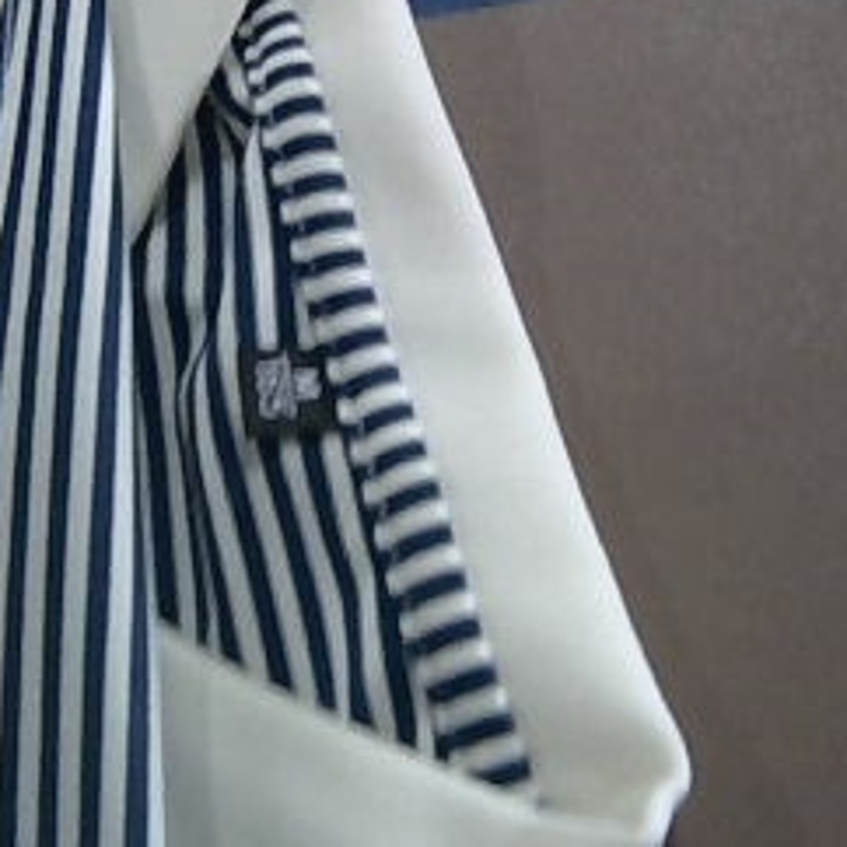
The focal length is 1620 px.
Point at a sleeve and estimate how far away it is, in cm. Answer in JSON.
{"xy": [425, 764], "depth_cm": 20.9}
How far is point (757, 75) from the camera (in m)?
0.26
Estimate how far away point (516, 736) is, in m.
0.21
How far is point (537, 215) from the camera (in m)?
0.26
